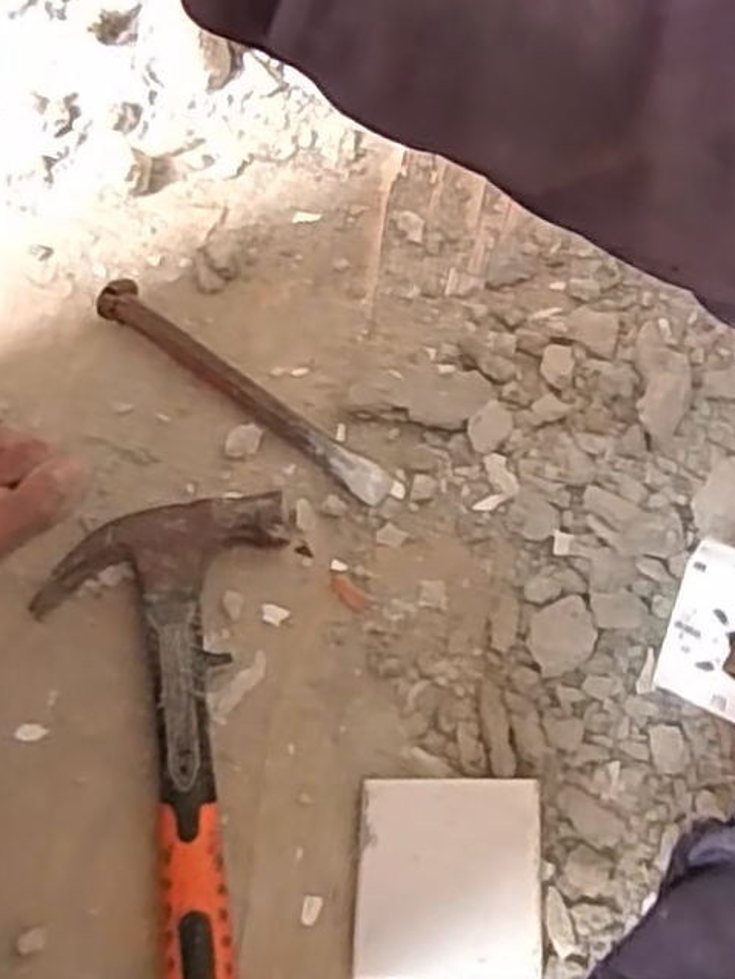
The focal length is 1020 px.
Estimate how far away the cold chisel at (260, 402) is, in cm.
58.4
